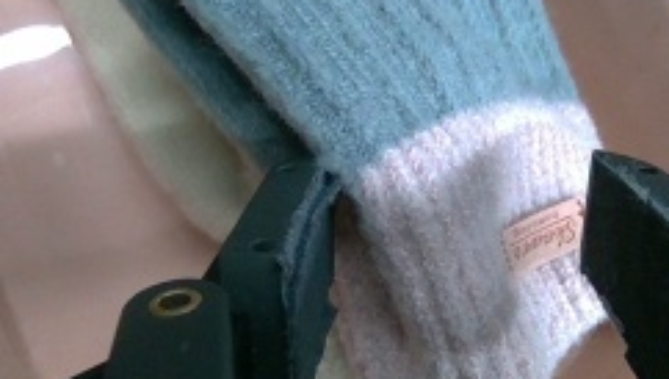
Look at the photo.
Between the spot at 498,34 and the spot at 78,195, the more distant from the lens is the spot at 78,195.
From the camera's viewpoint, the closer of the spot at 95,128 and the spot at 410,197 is the spot at 410,197.
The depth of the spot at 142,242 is 179 millimetres.
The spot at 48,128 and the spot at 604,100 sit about 167 millimetres from each other.
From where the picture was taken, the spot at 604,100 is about 187 millimetres away.
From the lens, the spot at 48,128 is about 175 millimetres away.
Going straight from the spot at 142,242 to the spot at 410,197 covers 110 millimetres.
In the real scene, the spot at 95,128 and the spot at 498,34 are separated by 119 millimetres, point to point.
